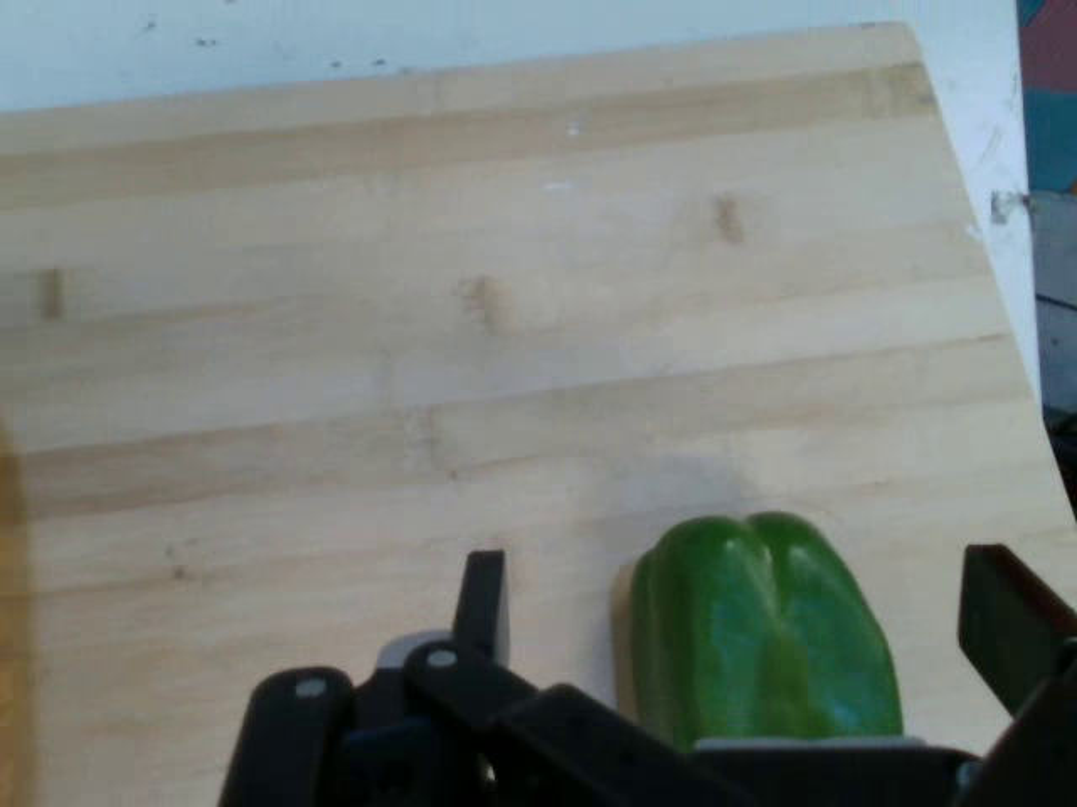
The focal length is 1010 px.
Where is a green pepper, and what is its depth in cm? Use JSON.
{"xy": [766, 632], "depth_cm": 27.6}
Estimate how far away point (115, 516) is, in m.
0.340
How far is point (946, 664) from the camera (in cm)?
33.1
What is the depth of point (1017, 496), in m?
0.351
